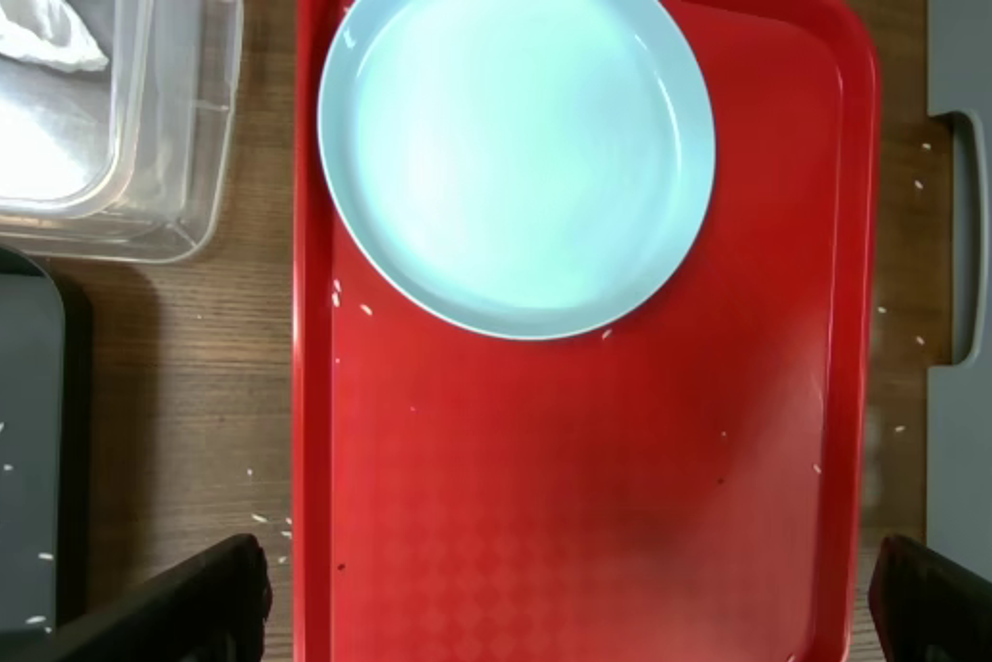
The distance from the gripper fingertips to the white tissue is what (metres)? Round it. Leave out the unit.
0.28
